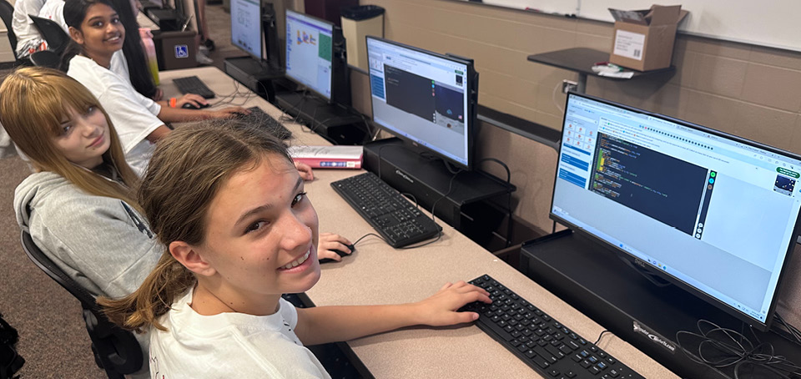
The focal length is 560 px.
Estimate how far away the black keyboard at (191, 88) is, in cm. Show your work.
Endpoints: (173, 84), (215, 93)
Physical size ≈ 23.6 cm
Size in pixels = √((215 − 173)² + (93 − 84)²) = 43 px
Distance from the camera = focal length × physical size / size in pixels = 560 × 23.6 / 43 = 307.3 cm
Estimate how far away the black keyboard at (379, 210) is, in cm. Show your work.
Endpoints: (345, 178), (423, 241)
Physical size ≈ 29.8 cm
Size in pixels = √((423 − 345)² + (241 − 178)²) = 100 px
Distance from the camera = focal length × physical size / size in pixels = 560 × 29.8 / 100 = 166.9 cm
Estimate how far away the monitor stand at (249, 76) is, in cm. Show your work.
Endpoints: (223, 60), (275, 87)
Physical size ≈ 33.5 cm
Size in pixels = √((275 − 223)² + (87 − 60)²) = 59 px
Distance from the camera = focal length × physical size / size in pixels = 560 × 33.5 / 59 = 318.0 cm
